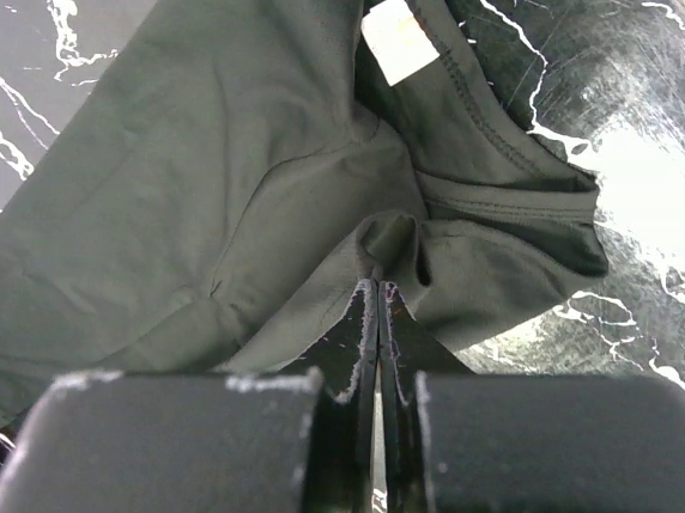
- the white label width (real): 0.9 in
- larger camera distance the white label or the cloth: the cloth
